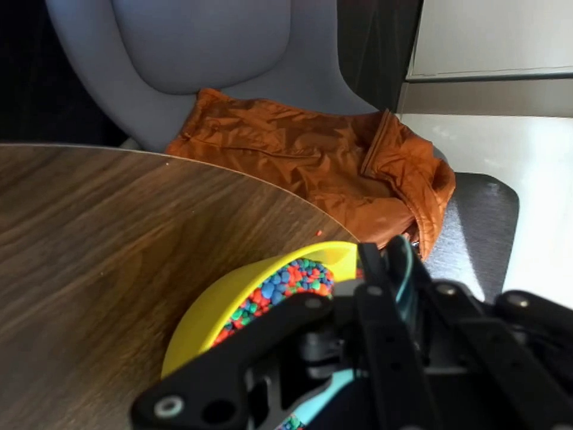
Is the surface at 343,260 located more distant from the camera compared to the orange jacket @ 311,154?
No.
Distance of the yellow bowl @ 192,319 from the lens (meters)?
About 0.229 meters.
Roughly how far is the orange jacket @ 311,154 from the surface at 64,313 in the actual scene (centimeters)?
About 69.2 centimeters.
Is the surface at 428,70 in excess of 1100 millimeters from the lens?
Yes.
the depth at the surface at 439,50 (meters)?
About 2.063 meters.
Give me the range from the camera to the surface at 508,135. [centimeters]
About 176.3 centimeters.
